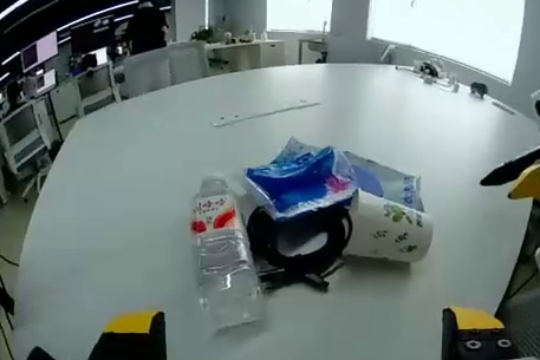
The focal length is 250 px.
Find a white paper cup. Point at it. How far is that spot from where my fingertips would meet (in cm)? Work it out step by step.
Where the fingertips would meet: pixel (299, 300), depth ≈ 12.4 cm
White paper cup: pixel (391, 230), depth ≈ 21.5 cm
Ahead = object depth - fingertip depth = 21.5 - 12.4 = 9.1 cm
Right of the fingertips ≈ 8.2 cm
Down from the fingertips ≈ -2.7 cm
Total distance = √(ahead² + right² + down²) = √(9.1² + 8.2² + (-2.7)²) = 12.5 cm
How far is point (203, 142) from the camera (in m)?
0.440
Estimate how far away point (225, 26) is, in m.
4.643
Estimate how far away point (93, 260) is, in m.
0.218
